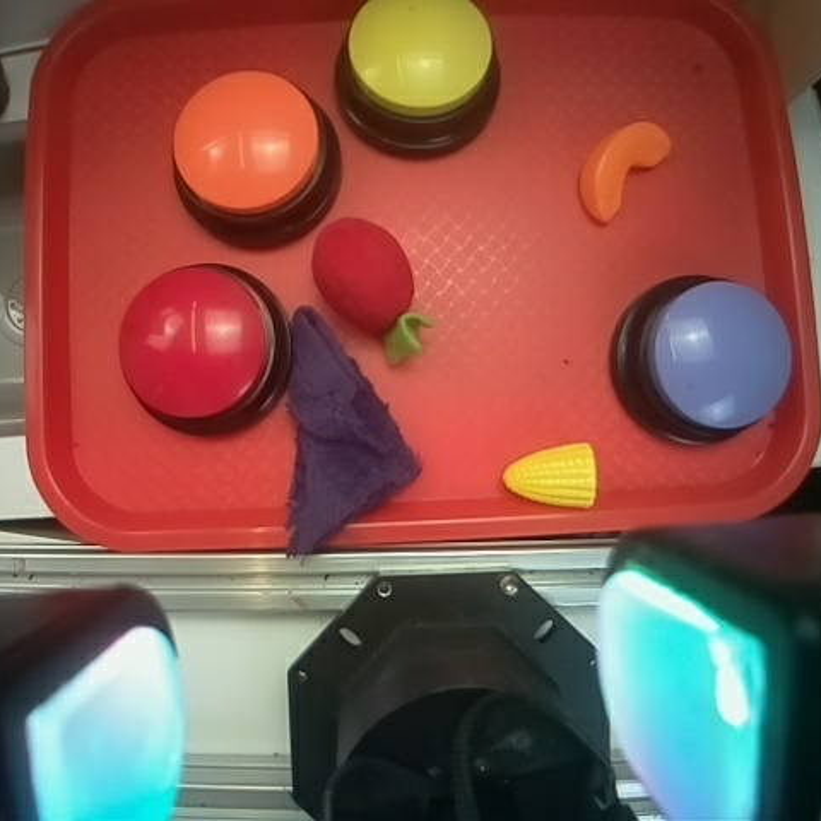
Query: From this photo, how wide is the orange button at pixel (245, 153)? Roughly is fine. Answer in a sentence.
Result: The orange button at pixel (245, 153) measures 7 centimetres across.
Query: I need the actual distance from the orange button at pixel (245, 153) to the red tray at pixel (527, 283), not the on-screen one. Roughly is fine. Answer in a sentence.
Result: Going straight from the orange button at pixel (245, 153) to the red tray at pixel (527, 283) covers 16 centimetres.
